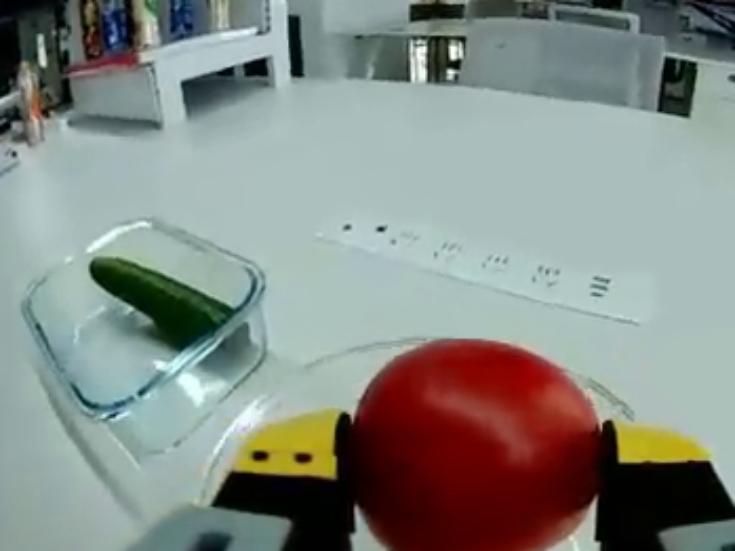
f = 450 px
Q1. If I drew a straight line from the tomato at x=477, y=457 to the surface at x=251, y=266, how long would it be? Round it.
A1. 21 centimeters

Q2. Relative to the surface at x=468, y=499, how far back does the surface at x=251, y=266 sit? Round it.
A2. 19 centimeters

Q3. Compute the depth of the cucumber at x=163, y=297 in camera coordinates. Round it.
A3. 29 centimeters

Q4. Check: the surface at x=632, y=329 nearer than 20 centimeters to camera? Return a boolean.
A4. false

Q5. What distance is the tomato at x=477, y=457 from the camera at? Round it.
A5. 8 centimeters

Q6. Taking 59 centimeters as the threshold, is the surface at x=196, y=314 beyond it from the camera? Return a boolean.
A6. false

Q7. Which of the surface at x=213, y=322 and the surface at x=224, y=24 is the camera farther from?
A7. the surface at x=224, y=24

